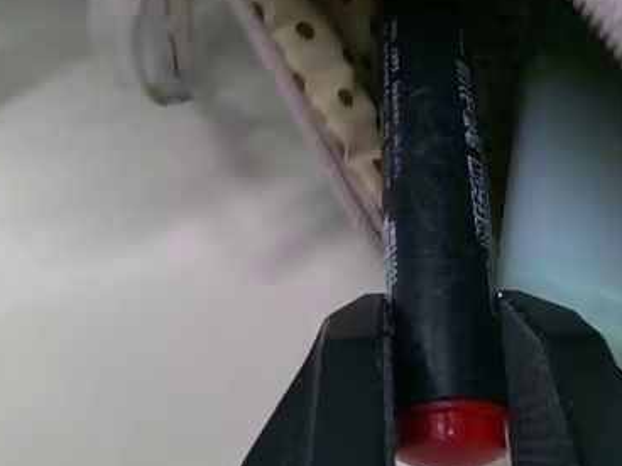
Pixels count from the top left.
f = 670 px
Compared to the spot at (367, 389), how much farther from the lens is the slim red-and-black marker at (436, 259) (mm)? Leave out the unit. 28
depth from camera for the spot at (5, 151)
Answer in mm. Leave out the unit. 156
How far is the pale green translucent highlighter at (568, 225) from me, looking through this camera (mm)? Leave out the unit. 119
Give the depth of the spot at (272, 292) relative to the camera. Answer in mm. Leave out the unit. 150
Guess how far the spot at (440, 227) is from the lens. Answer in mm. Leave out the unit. 100
